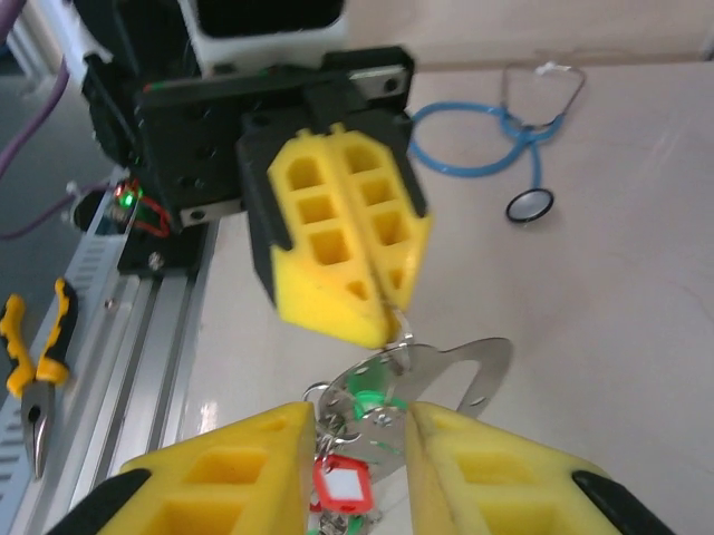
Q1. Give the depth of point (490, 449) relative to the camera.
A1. 71 millimeters.

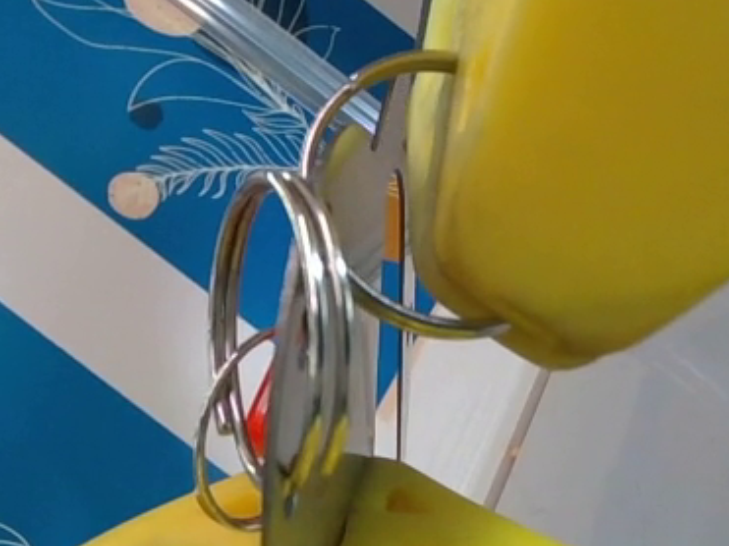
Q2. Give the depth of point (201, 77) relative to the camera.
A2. 811 millimeters.

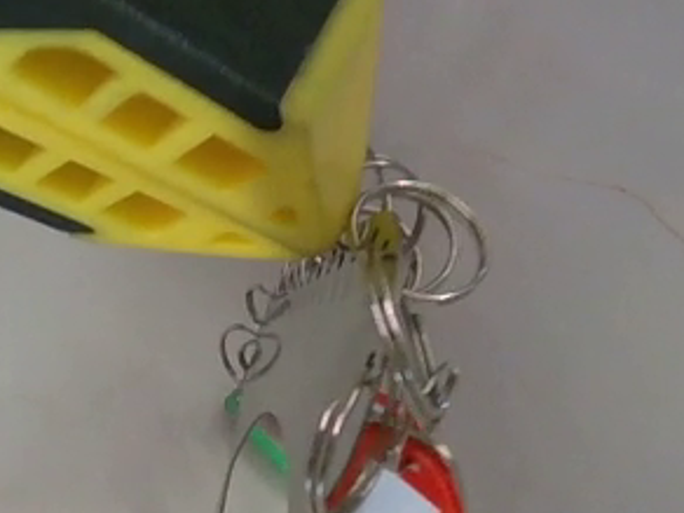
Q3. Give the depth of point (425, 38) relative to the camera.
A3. 440 millimeters.

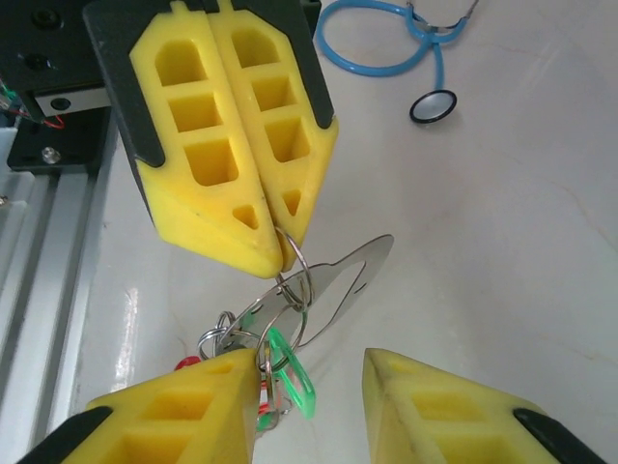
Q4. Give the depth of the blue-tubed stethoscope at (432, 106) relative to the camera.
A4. 374 millimeters.

